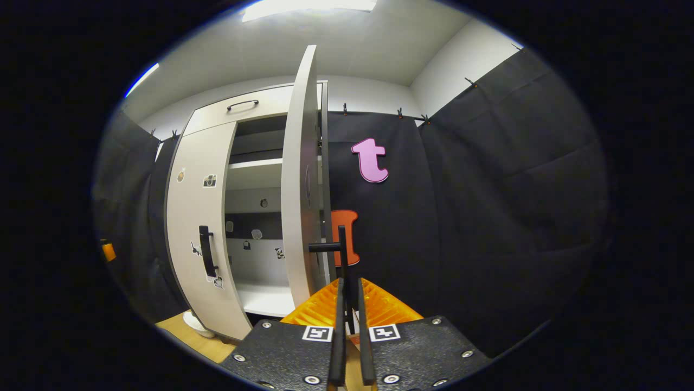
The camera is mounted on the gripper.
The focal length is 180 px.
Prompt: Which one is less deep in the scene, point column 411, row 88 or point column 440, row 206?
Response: point column 440, row 206

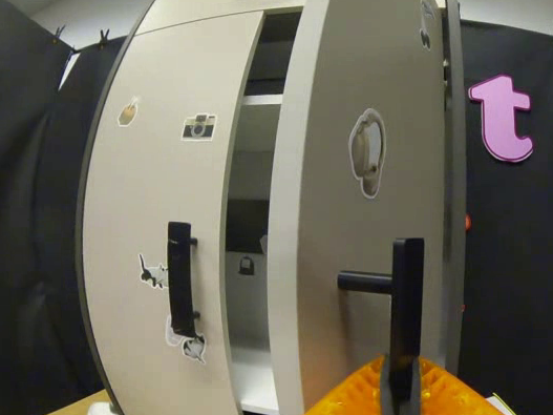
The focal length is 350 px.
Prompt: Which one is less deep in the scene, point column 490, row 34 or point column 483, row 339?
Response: point column 483, row 339

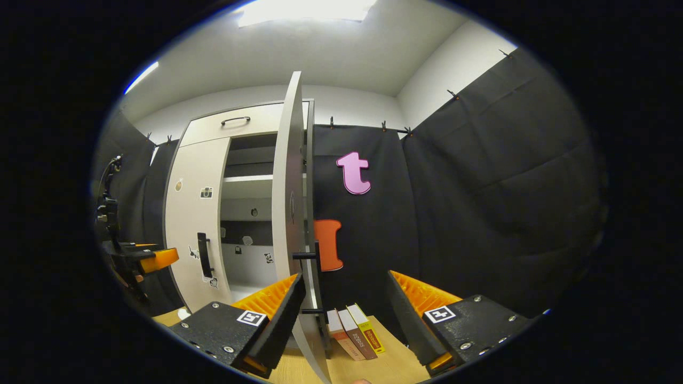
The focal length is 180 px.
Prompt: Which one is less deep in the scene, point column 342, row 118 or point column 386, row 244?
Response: point column 386, row 244

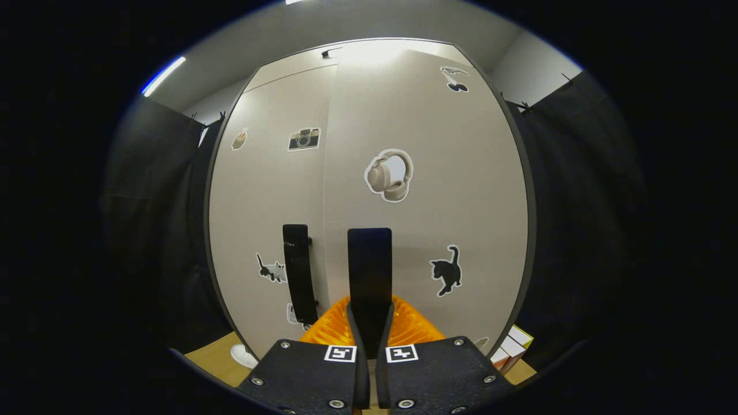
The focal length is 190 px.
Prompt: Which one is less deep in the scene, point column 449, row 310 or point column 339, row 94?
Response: point column 449, row 310

